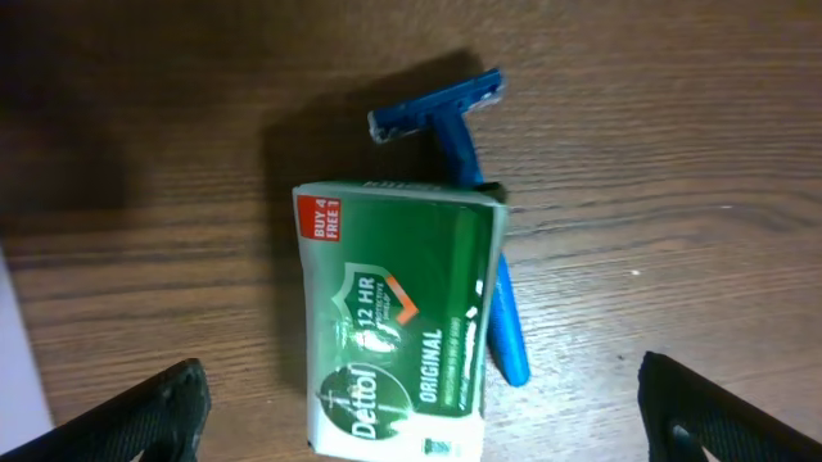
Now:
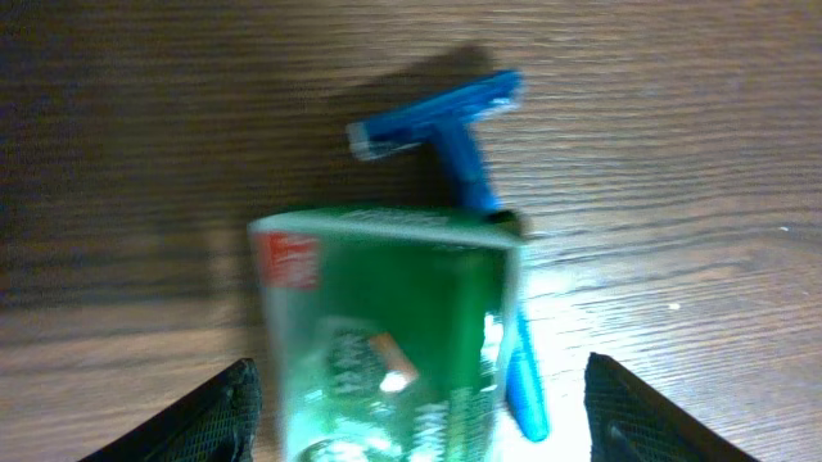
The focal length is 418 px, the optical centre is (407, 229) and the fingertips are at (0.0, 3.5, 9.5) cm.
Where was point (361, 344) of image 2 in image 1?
[372, 286]
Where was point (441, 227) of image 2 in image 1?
[442, 192]
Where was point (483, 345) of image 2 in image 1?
[475, 286]
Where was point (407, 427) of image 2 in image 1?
[409, 354]
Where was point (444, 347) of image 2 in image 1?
[442, 288]
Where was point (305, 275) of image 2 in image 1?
[332, 230]
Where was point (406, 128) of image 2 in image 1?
[412, 117]
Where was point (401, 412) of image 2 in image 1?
[404, 340]
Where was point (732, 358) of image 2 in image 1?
[685, 319]
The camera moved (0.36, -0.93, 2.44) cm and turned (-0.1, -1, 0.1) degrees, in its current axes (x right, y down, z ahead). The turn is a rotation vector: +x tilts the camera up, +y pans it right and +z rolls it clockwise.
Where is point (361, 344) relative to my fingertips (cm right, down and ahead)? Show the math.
In image 1: (372, 286)
Lens distortion: small
Corrected for the turn = (372, 286) rotated by (0.1, 1, -0.1) degrees = (379, 285)
Parallax in y = 285 − 344 = -59 px
Pixels from centre = 285 − 229 = 56 px
Depth = (focal length × move down − pixels from centre × move ahead) ÷ parallax = (418 × (-0.93) − 56 × 2.44) ÷ (-59) = (-388.74 − 136.64) ÷ (-59) = -525.38 ÷ (-59) = 8.9 cm
Right of the camera = (x − centre x) × depth ÷ focal length = (361 − 407) × 8.9 ÷ 418 = -1.0 cm
Down from the camera = (y − centre y) × depth ÷ focal length = (344 − 229) × 8.9 ÷ 418 = 2.4 cm
Offset = (right, down, depth) − fingertips = (-1.0, 2.4, 8.9) − (0.0, 3.5, 9.5) = (-1.0, -1.1, -0.6) cm
If I closed now, would that point be between the fingertips? maybe
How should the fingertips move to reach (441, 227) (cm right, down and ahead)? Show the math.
In image 1: (442, 192)
Lens distortion: small
Corrected for the turn = (442, 192) rotated by (0.1, 1, -0.1) degrees = (449, 191)
Parallax in y = 191 − 227 = -36 px
Pixels from centre = 191 − 229 = -38 px
Depth = (focal length × move down − pixels from centre × move ahead) ÷ parallax = (418 × (-0.93) − (-38) × 2.44) ÷ (-36) = (-388.74 − (-92.72)) ÷ (-36) = -296.02 ÷ (-36) = 8.2 cm
Right of the camera = (x − centre x) × depth ÷ focal length = (441 − 407) × 8.2 ÷ 418 = 0.7 cm
Down from the camera = (y − centre y) × depth ÷ focal length = (227 − 229) × 8.2 ÷ 418 = 0.0 cm
Offset = (right, down, depth) − fingertips = (0.7, 0.0, 8.2) − (0.0, 3.5, 9.5) = (0.7, -3.5, -1.3) cm
If I closed now, would that point be between the fingertips? no
